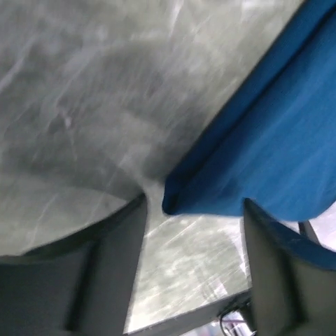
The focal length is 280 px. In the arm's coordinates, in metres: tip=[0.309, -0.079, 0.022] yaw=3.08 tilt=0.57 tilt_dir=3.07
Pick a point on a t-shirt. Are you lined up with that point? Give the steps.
T-shirt: pixel (318, 119)
Spot straight below the gripper: (193, 202)
Error right in the picture: about 0.086 m
Error up in the picture: about 0.020 m
Picture right, in the arm's axes = (cos(yaw), sin(yaw)) = (cos(3.08), sin(3.08)) = (-0.998, 0.062)
Picture up, in the arm's axes = (-sin(yaw), cos(yaw)) = (-0.062, -0.998)
Move = error right * picture right + error up * picture up = 0.086 * (-0.998, 0.062) + 0.020 * (-0.062, -0.998) = (-0.087, -0.015) m
Target = tip + move = (0.309, -0.079) + (-0.087, -0.015) = (0.222, -0.094) m
Distance to move = sqrt((-0.087)^2 + (-0.015)^2) = 0.088 m
Lined up (within 0.02 m)? 0.088 >= 0.02, so no
